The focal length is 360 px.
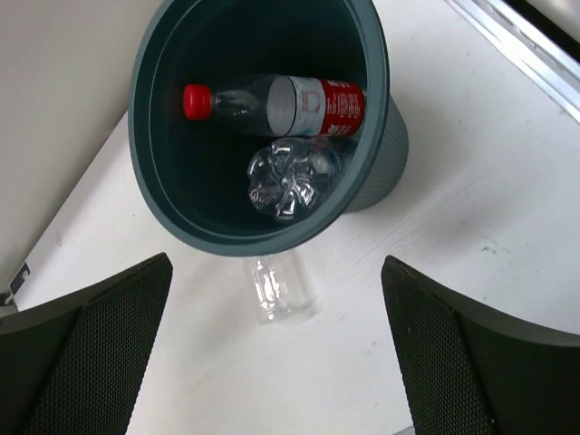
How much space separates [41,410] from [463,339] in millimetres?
93

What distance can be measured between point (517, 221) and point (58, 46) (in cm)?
66.3

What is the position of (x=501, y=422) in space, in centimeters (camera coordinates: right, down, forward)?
(4.2, 3.9, 6.9)

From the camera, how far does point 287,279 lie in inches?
20.63

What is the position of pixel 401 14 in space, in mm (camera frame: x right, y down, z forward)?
(137, -259, 435)

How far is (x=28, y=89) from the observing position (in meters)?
0.548

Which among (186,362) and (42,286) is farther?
(42,286)

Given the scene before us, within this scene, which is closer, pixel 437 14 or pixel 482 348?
pixel 482 348

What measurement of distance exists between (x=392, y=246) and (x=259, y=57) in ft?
0.886

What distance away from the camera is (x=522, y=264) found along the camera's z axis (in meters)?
0.382

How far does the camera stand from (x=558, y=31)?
387 mm

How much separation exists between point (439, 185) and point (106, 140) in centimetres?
64.1

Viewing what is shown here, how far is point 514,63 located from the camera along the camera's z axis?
38.0cm

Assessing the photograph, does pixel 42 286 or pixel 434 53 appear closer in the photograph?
pixel 434 53

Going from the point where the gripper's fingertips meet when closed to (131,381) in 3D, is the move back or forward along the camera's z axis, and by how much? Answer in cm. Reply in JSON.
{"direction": "back", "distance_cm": 3.4}

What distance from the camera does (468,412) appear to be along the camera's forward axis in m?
0.078

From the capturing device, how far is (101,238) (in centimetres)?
73.0

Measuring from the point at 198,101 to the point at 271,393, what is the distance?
439mm

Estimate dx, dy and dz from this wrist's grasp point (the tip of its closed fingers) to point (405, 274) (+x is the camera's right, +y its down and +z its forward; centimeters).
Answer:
(4.6, 0.1, -2.8)

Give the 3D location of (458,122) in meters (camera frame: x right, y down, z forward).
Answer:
(0.194, -0.116, 0.408)

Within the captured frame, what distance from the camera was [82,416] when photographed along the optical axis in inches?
3.50

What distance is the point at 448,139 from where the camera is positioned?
41.4cm

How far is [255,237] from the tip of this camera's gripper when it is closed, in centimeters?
11.6

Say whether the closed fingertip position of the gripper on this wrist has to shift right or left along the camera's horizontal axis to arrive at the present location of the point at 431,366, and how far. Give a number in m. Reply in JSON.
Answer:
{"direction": "right", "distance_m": 0.045}

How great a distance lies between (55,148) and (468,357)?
780 millimetres

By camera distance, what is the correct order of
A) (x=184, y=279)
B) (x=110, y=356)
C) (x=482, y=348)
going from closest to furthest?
1. (x=482, y=348)
2. (x=110, y=356)
3. (x=184, y=279)

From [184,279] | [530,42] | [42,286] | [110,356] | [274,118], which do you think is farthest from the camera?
[42,286]
